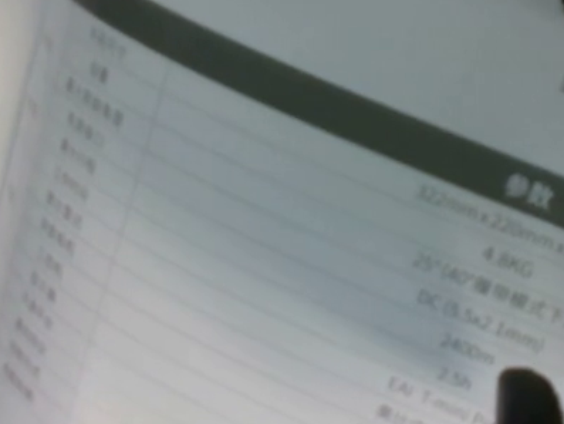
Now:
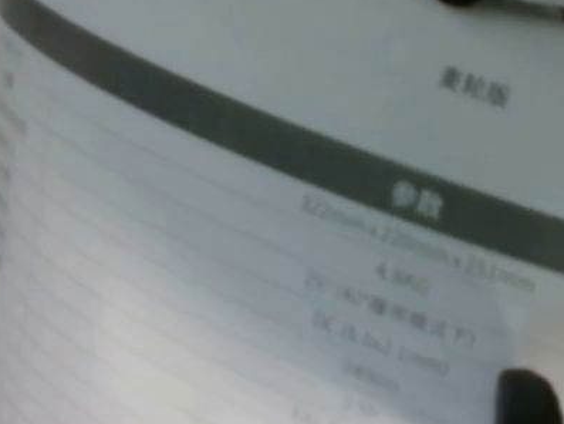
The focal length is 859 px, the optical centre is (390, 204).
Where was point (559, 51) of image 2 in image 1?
out of view
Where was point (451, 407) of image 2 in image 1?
hidden
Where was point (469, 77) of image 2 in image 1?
out of view
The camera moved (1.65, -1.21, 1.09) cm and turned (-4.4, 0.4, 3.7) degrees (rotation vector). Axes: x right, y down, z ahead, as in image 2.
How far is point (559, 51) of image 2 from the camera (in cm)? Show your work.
Same point in image 1: out of view, so can't triangulate
Depth by eye: about 11.0 cm
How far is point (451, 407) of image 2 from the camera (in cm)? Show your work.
Same point in image 1: hidden, so can't triangulate
Depth by eye: about 12.8 cm
